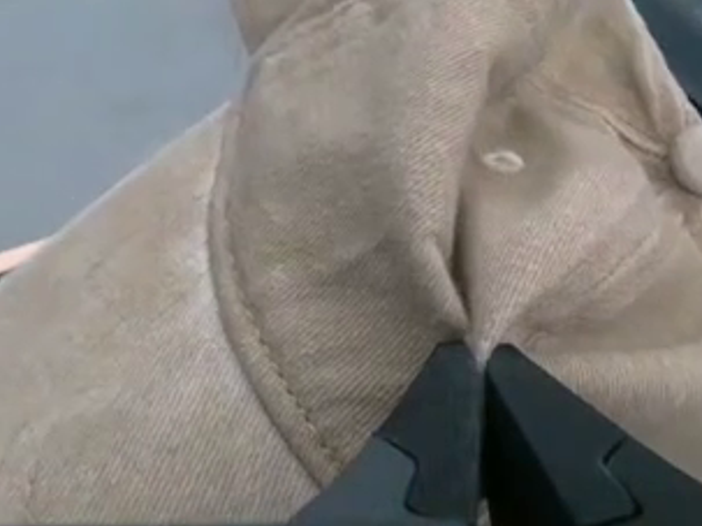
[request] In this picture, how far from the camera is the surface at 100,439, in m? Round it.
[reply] 0.12 m
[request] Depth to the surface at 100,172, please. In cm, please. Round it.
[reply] 154 cm
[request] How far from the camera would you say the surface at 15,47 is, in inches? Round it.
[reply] 63 in
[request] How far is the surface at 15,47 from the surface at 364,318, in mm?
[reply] 1683 mm
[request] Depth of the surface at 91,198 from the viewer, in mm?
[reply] 1505 mm
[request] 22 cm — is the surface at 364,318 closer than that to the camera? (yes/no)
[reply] Yes
